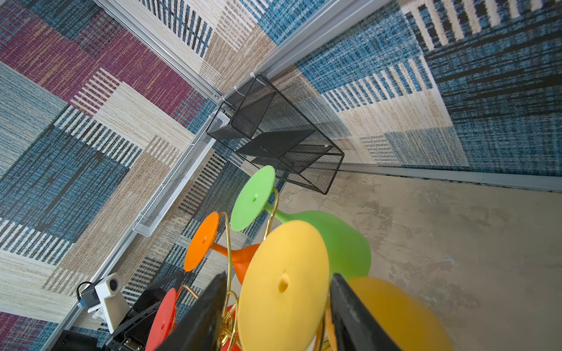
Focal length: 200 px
Input: Let me check the distance from pixel (x=349, y=128) to pixel (x=419, y=191). [cm]
Output: Close to 20.7 centimetres.
Input: What's the distance from my viewpoint to pixel (x=265, y=298), in cm?
Output: Estimated at 12.3 centimetres.
Input: Could you check which is nearer to the camera, pixel (x=159, y=213) or pixel (x=508, y=115)?
Output: That's pixel (x=508, y=115).
